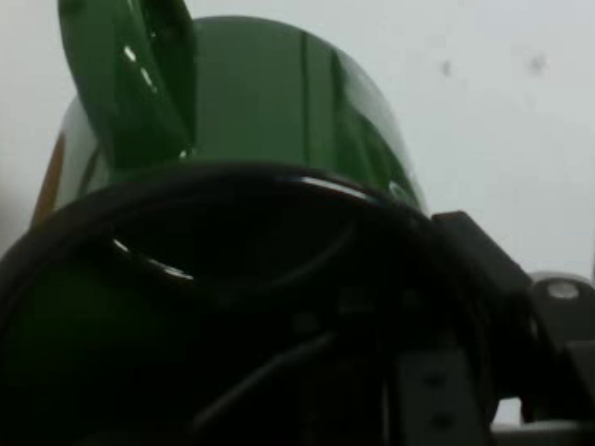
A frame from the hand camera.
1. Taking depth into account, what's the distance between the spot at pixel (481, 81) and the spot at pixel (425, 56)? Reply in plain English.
The distance of the spot at pixel (481, 81) from the spot at pixel (425, 56) is about 3 centimeters.
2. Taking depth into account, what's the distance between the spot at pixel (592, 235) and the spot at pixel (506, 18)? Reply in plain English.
The distance of the spot at pixel (592, 235) from the spot at pixel (506, 18) is about 11 centimeters.
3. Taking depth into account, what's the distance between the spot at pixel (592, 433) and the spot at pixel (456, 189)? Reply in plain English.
The distance of the spot at pixel (592, 433) from the spot at pixel (456, 189) is about 29 centimeters.
